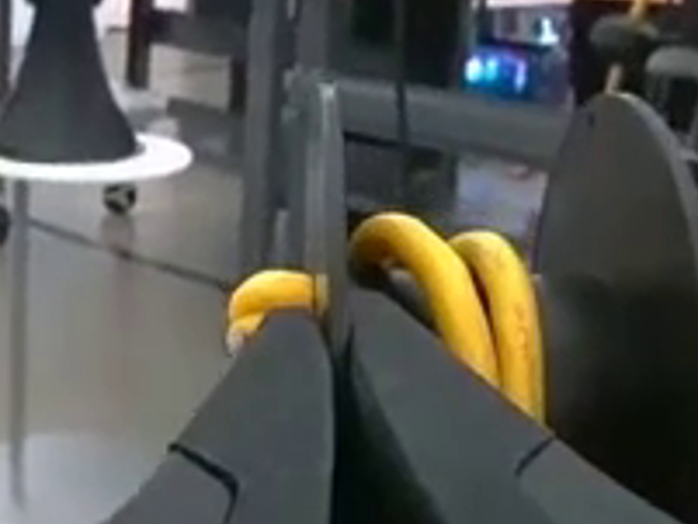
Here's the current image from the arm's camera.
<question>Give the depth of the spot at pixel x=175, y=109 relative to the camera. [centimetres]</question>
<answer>Roughly 339.9 cm.</answer>
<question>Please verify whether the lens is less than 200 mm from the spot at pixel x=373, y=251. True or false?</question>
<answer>True.</answer>
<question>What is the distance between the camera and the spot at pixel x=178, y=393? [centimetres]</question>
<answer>255.5 cm.</answer>
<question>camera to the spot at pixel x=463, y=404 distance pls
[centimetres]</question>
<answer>Its depth is about 8.3 cm.</answer>
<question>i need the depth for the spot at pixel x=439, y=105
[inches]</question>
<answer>94.4 in, roughly.</answer>
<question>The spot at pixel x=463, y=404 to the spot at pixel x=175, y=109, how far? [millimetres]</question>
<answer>They're about 3396 mm apart.</answer>
